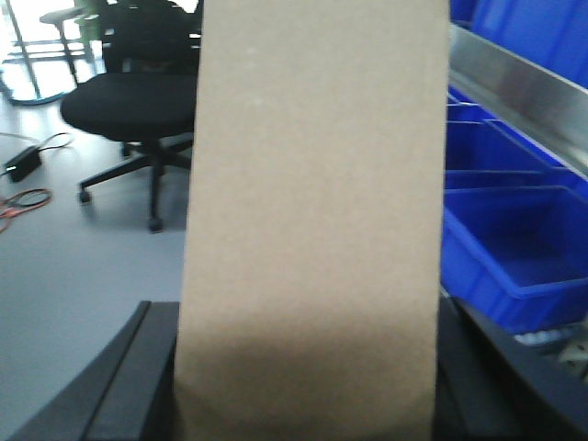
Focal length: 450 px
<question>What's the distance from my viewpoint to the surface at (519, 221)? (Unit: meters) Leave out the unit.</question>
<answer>1.274</answer>
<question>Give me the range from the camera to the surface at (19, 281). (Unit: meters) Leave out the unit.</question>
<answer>1.475</answer>
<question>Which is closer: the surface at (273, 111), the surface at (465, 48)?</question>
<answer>surface at (273, 111)</answer>
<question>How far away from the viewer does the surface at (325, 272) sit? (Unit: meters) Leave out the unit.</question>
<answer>0.079</answer>
